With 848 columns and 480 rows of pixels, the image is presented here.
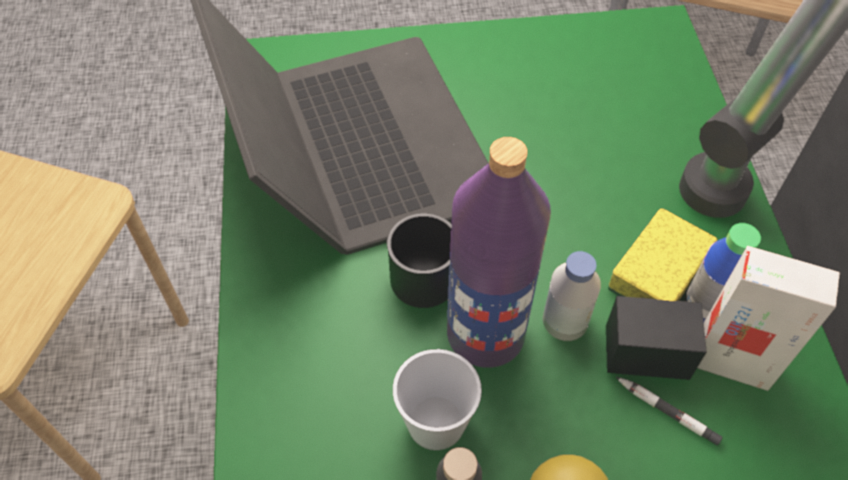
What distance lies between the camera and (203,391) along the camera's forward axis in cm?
179.0

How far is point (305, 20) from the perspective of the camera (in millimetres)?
2451

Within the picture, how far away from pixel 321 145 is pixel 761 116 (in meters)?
0.526

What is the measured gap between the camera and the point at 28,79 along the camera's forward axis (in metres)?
2.318

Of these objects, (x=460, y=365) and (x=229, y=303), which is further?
(x=229, y=303)

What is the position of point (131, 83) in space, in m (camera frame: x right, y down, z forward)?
(-0.807, -0.432, 2.308)

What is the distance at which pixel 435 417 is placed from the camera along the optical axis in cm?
87.7

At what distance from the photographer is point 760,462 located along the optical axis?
85.4 cm

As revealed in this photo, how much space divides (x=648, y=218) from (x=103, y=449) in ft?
4.095

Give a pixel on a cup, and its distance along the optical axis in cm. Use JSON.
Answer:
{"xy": [436, 397], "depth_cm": 89.0}

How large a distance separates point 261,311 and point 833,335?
1.116 metres

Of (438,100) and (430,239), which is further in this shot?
(438,100)

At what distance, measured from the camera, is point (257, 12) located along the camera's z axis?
2472 millimetres

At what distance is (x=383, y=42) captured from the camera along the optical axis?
120.4 cm

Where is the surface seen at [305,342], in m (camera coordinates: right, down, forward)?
(-0.132, 0.114, 0.932)

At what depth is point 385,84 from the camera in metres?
1.140

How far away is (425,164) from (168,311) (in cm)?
105.5

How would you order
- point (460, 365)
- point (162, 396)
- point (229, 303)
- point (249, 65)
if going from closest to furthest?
1. point (460, 365)
2. point (229, 303)
3. point (249, 65)
4. point (162, 396)
